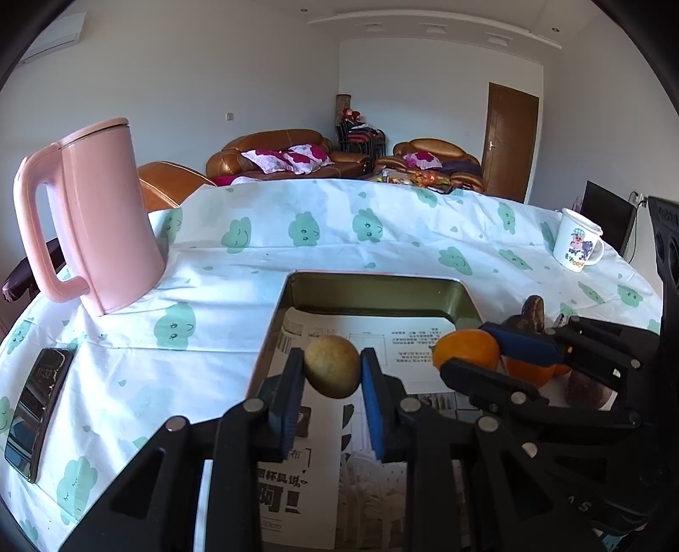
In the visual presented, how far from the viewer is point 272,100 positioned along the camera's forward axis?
2.600 m

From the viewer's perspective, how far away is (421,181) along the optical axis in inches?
78.24

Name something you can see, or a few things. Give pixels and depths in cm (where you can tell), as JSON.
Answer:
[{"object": "pink kettle", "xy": [96, 212]}, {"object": "phone", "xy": [36, 407]}, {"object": "metal tray", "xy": [374, 283], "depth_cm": 21.6}, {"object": "small yellow-green fruit", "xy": [331, 366], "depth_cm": 10.4}, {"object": "white mug", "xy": [577, 245]}, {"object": "orange", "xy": [465, 347], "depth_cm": 12.2}]

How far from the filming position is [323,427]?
14.7cm

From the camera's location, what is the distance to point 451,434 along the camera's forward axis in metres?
0.066

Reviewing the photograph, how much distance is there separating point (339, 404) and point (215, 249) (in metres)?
0.267

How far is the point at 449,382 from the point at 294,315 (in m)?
0.145

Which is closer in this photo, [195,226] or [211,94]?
[195,226]

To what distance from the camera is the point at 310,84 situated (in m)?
3.025

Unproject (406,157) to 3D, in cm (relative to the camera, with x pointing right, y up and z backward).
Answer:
(104.3, 185.5, -318.7)

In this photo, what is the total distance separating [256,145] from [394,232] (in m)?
2.647

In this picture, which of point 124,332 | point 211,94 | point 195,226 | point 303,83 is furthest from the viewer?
point 303,83

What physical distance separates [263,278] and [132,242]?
0.553 ft

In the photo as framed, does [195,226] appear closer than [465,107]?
Yes

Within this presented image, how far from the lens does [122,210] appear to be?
0.209 meters

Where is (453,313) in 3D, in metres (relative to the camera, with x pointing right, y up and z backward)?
(0.109, -0.021, -0.215)

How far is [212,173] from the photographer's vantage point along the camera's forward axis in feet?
7.144

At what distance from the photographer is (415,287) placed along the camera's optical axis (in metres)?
0.214
